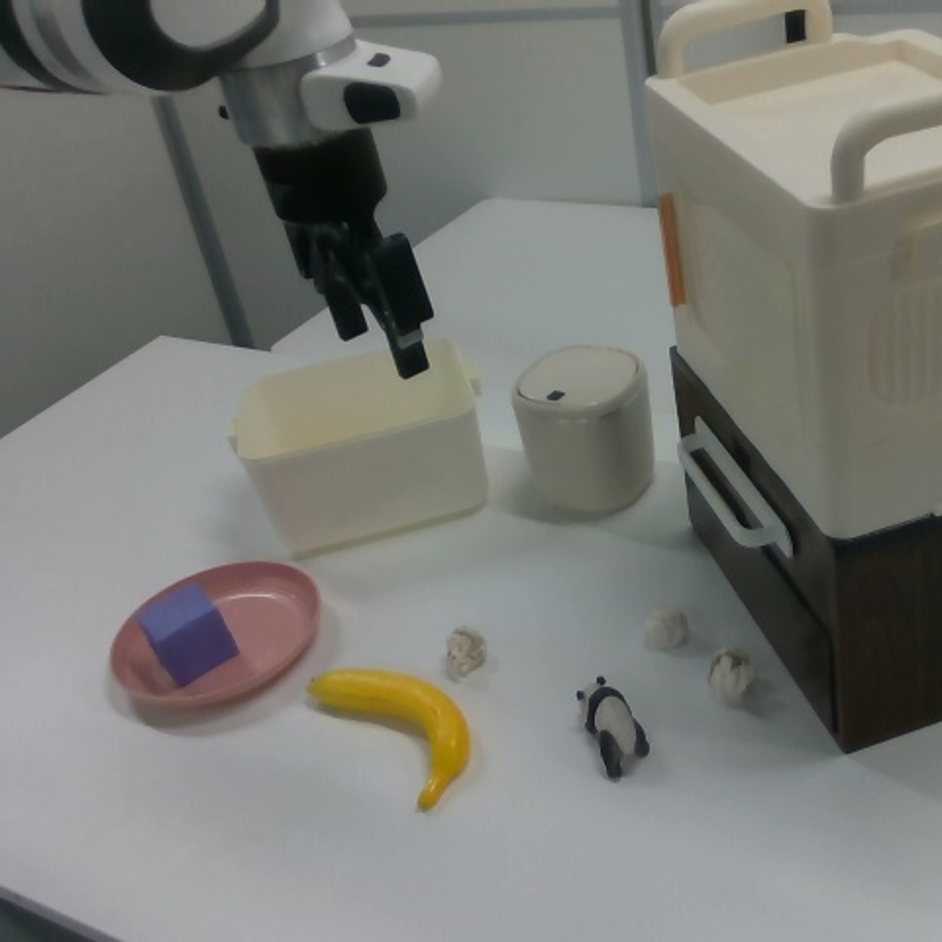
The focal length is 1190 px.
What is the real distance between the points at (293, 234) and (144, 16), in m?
0.249
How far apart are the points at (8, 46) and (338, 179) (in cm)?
19.0
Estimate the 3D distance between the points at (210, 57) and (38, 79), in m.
0.113
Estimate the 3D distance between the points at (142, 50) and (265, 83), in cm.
9.7
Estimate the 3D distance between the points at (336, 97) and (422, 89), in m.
0.051
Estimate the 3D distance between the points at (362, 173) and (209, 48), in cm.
14.0
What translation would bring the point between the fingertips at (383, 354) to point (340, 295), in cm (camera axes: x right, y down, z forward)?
-3.3, -4.4, 1.1
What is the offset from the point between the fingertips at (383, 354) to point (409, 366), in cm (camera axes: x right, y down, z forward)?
2.7, 1.3, -4.8
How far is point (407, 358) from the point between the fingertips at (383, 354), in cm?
5.8
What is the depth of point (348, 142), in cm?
74.5
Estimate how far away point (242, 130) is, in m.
0.730
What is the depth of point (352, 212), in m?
0.759
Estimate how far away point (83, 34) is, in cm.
60.7
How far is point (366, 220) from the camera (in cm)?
76.6
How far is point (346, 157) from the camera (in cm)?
74.4
